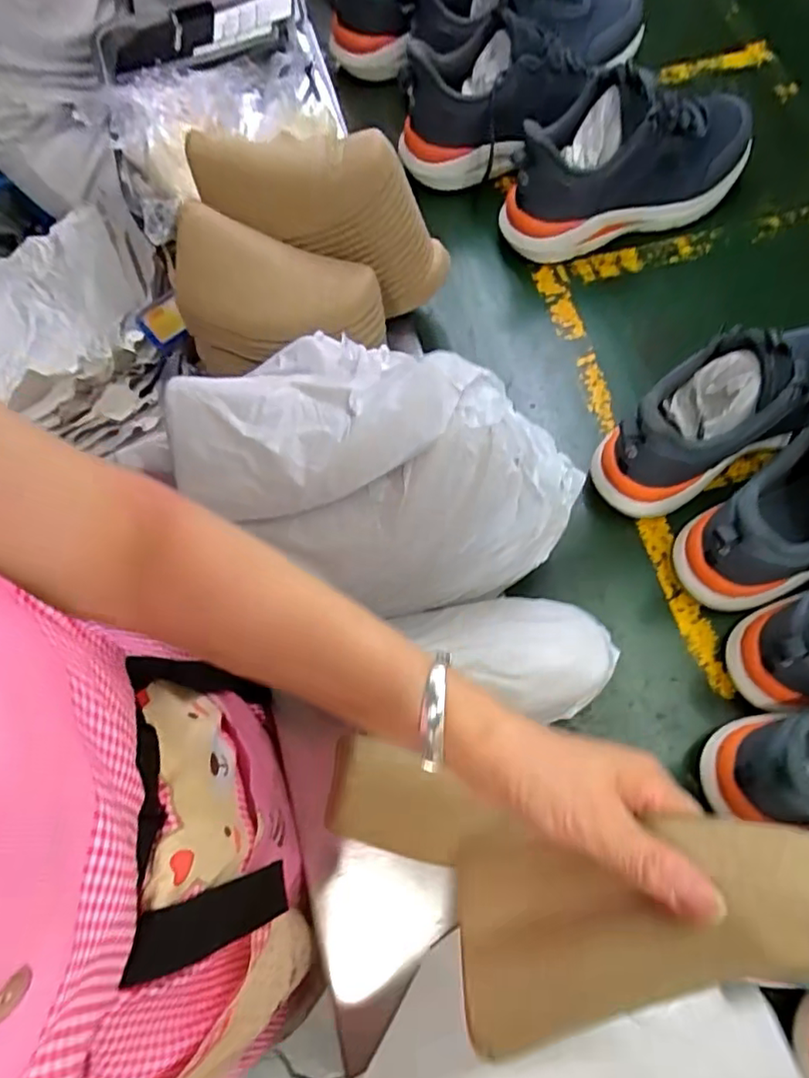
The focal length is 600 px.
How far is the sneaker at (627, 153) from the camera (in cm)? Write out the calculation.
Opposite edges: (500, 209), (753, 134)
Real size across the line of sight ~ 31.4 cm
Apparent size = sqrt((753 - 500)**2 + (209 - 134)**2) = 264 px
Distance = focal length * real size / apparent size = 600 * 31.4 / 264 = 71.4 cm
